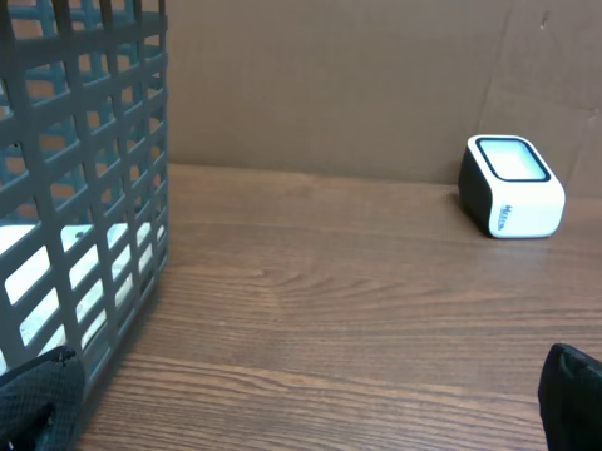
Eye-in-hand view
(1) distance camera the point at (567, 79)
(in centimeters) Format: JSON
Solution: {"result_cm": 52.9}
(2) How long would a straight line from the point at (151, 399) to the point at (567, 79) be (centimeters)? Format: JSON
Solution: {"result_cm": 60.2}
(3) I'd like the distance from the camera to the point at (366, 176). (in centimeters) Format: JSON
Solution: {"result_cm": 62.3}
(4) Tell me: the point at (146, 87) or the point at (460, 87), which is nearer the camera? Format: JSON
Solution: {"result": "point at (146, 87)"}
